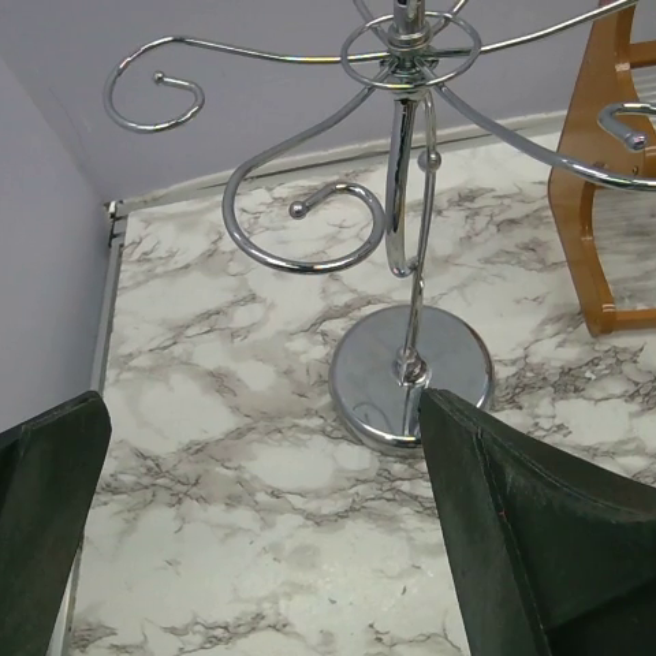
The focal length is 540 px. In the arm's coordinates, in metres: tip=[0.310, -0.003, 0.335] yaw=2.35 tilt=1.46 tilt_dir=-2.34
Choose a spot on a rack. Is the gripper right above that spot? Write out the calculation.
Rack: at (401, 164)
Where the gripper would land: (358, 582)
Error right in the image ≈ 0.054 m
Error up in the image ≈ 0.133 m
Image right, in the arm's axes = (cos(yaw), sin(yaw)) = (cos(2.35), sin(2.35)) = (-0.703, 0.711)
Image up, in the arm's axes = (-sin(yaw), cos(yaw)) = (-0.711, -0.703)
Move = error right × image right + error up × image up = 0.054 × (-0.703, 0.711) + 0.133 × (-0.711, -0.703) = (-0.133, -0.055) m
New position = tip + move = (0.310, -0.003) + (-0.133, -0.055) = (0.177, -0.058) m
Length of the move = √((-0.133)² + (-0.055)²) = 0.144 m
Lined up (within 0.02 m)? 0.144 ≥ 0.02, so no
